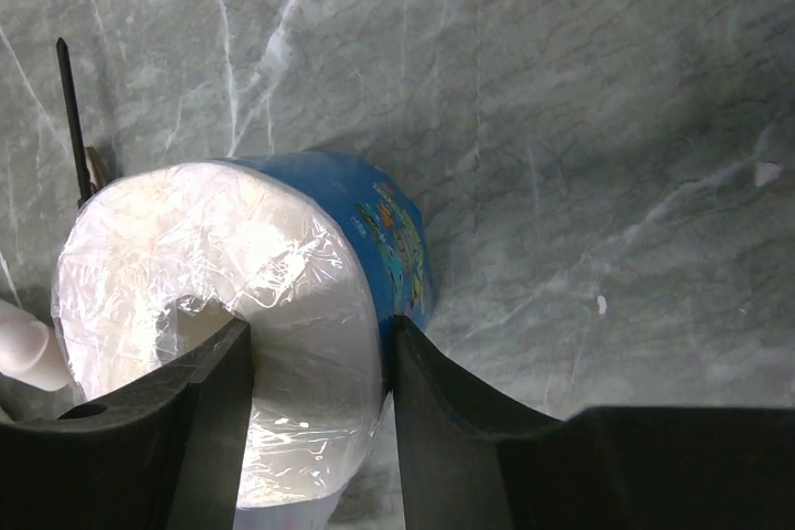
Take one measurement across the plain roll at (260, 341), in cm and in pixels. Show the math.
Real size ≈ 10.7 cm
Edges: (80, 216), (377, 423)
Size in the image = √((377 − 80)² + (423 − 216)²) = 362 px
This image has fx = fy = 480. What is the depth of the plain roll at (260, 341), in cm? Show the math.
Distance = focal length × real size / size in the image = 480 × 10.7 / 362 = 14.2 cm
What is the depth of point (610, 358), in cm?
20.8
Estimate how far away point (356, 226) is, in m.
0.14
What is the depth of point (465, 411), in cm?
7.5
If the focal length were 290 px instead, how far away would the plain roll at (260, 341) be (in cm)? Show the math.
Distance = focal length × real size / size in the image = 290 × 10.7 / 362 = 8.6 cm
